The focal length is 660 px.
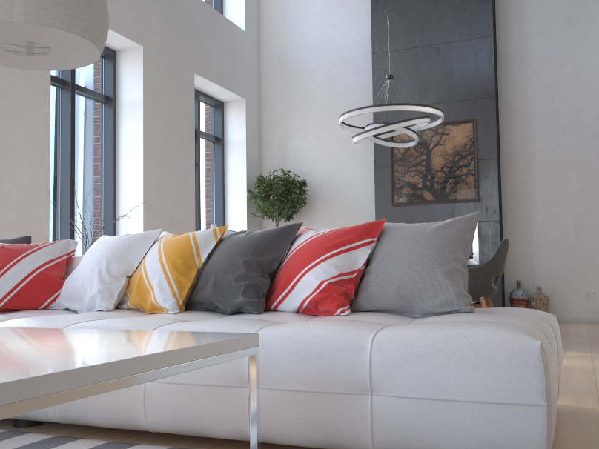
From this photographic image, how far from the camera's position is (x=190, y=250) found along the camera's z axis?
3.06 meters

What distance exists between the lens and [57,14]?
2.28 metres

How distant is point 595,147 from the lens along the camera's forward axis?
25.1ft

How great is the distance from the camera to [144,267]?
311 centimetres

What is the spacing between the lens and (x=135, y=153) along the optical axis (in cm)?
682

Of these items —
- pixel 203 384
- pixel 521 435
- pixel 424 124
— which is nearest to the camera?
pixel 521 435

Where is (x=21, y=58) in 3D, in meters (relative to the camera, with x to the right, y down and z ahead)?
(-1.10, -0.65, 2.59)

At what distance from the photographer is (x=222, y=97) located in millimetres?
8856

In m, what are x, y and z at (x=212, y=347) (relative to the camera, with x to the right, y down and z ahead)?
(-0.20, 0.28, 1.49)

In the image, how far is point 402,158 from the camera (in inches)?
322

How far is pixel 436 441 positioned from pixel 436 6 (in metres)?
7.22

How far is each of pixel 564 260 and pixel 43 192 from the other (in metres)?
5.73

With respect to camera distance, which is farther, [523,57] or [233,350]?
[523,57]

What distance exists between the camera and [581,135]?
7717mm

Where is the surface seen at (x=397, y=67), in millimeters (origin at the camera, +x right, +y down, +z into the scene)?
(1233, -1979, 8312)

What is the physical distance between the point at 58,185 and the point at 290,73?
406 cm

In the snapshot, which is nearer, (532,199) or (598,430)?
(598,430)

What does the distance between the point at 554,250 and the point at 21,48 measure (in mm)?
6580

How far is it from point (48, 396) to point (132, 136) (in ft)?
20.0

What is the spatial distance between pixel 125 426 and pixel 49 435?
34cm

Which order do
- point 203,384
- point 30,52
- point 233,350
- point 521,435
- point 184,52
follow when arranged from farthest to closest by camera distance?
point 184,52 > point 30,52 > point 203,384 > point 521,435 > point 233,350

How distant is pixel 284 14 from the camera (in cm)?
934

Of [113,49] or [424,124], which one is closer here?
[424,124]
